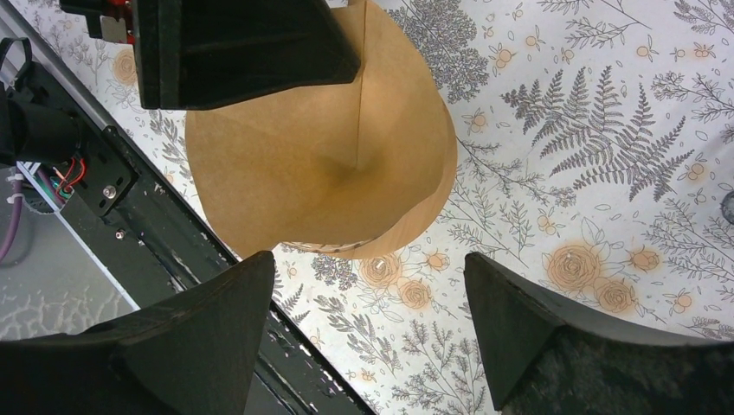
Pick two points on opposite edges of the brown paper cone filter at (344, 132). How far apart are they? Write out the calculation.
True size ≈ 10.9 cm
Endpoints: (212, 226), (429, 73)
Size in the image = √((429 - 212)² + (226 - 73)²) = 266 px
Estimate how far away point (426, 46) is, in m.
0.34
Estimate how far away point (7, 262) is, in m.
0.47
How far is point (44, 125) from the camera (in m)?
0.38
